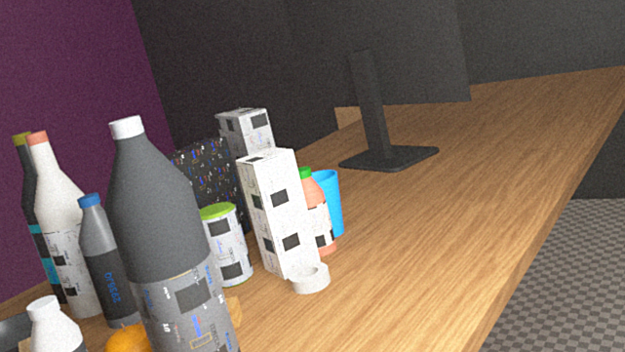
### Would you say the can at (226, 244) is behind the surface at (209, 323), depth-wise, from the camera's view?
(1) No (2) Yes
2

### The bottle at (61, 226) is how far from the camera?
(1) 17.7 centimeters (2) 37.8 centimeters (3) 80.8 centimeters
3

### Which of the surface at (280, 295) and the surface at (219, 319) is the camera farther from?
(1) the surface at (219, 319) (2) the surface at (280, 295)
2

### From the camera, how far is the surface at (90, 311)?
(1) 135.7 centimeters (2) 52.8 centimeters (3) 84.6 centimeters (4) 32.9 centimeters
3

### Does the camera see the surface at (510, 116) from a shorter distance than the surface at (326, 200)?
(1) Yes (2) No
2

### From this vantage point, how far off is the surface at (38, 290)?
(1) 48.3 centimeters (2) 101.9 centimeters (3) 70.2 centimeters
2

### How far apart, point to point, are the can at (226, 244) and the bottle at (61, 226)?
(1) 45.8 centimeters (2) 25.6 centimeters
2

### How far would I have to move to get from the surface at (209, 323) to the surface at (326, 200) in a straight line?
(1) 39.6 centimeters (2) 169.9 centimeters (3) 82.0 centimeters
1

